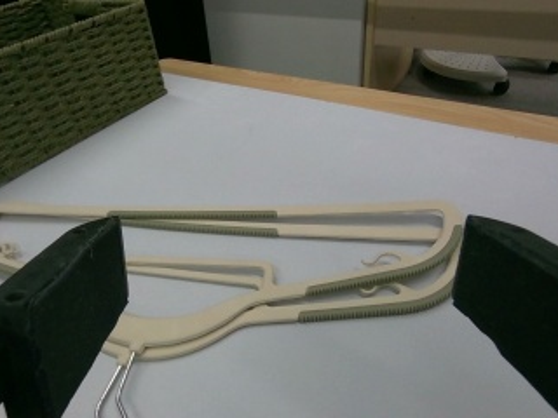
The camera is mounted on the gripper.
dist the basket wall at pixel (18, 96) to point (185, 180): 19.3 centimeters.
measured depth of the basket wall at pixel (18, 96): 36.3 centimeters.
point (185, 180) range from camera: 36.0 centimeters.
distant one of point (203, 114), point (476, 312): Point (203, 114).
which nearer point (152, 84) or point (220, 303): Point (220, 303).
point (363, 138) range from camera: 38.8 centimeters.
range point (476, 312) to point (49, 357): 9.2 centimeters.
